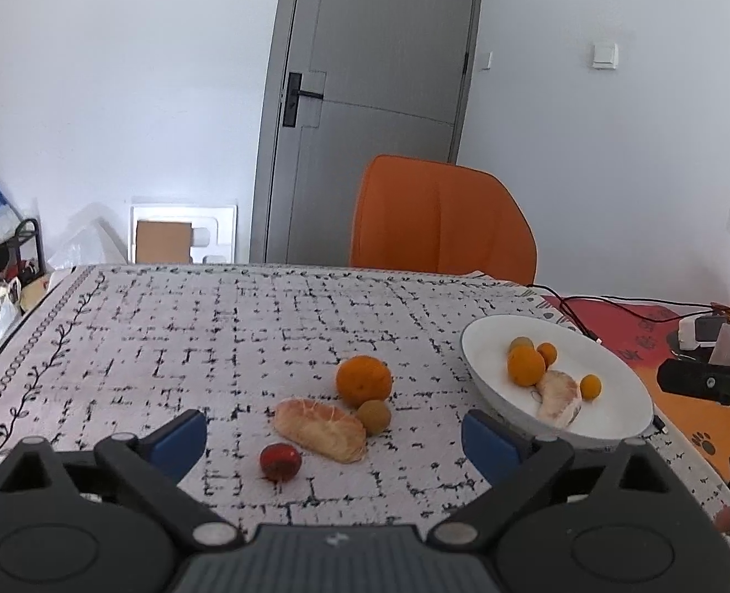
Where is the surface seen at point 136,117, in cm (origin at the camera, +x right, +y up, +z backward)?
(-92.6, 75.5, -139.3)

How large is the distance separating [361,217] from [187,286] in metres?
0.392

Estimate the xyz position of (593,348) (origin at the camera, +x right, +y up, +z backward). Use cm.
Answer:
(26.2, -5.6, -41.5)

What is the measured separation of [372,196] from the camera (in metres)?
0.786

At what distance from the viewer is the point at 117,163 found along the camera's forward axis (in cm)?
144.5

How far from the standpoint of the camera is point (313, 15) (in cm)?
140.8

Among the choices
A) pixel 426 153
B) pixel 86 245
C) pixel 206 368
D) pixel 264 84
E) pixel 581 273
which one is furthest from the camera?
pixel 426 153

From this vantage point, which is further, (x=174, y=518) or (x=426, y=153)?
(x=426, y=153)

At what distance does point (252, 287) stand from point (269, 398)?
21.4cm

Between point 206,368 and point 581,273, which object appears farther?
point 581,273

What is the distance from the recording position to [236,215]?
5.514ft

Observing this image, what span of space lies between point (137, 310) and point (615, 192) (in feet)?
3.842

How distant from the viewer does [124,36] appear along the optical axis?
1221 mm

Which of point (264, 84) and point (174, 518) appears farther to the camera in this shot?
point (264, 84)

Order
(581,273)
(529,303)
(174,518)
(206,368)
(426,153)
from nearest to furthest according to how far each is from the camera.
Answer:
(174,518), (206,368), (529,303), (581,273), (426,153)

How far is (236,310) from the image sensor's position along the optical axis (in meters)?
0.428

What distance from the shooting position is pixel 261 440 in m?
0.267

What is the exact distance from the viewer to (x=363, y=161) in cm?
174.0

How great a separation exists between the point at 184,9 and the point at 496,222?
1.469 meters

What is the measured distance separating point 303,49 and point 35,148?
4.085 feet

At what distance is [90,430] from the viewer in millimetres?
226

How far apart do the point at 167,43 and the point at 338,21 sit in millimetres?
710

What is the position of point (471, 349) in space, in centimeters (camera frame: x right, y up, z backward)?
(10.0, -4.9, -37.5)
